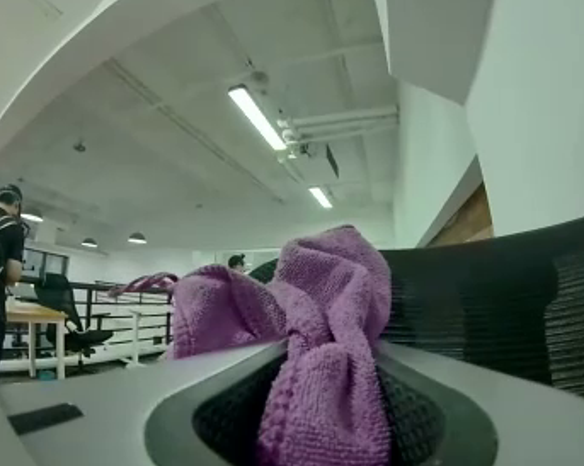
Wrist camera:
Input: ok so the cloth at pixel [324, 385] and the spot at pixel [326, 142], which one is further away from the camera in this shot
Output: The spot at pixel [326, 142]
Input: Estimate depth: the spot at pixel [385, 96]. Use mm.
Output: 2465 mm
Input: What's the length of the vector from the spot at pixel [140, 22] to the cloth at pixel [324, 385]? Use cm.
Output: 146.4 cm
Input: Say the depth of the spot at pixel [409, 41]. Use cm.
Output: 44.2 cm
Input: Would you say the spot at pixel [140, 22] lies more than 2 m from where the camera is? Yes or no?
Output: No
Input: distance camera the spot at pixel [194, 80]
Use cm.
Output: 258.0 cm
